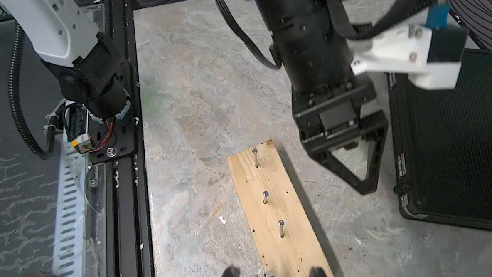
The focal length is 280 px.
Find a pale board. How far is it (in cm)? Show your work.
Location: (291, 254)
Edge pixels: (251, 231), (303, 208)
Size in the image = sqrt((303 - 251)**2 + (231 - 208)**2) = 57 px
Physical size ~ 7.8 cm
Distance = focal length * physical size / size in the image = 280 * 7.8 / 57 = 38.3 cm
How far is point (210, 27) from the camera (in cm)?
61.8
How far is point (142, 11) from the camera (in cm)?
64.5
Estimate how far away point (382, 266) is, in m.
0.398
